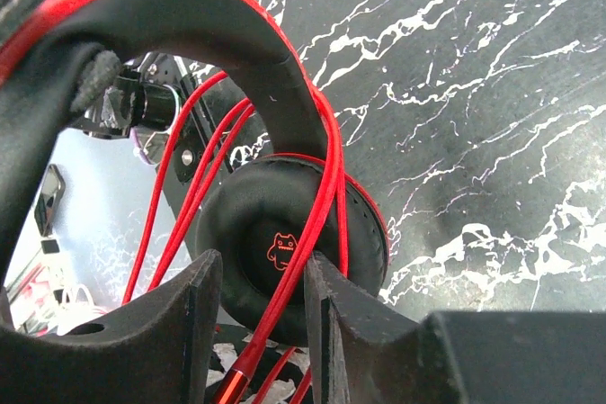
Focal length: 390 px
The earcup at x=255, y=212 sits 3.1 centimetres from the gripper's fingertips.
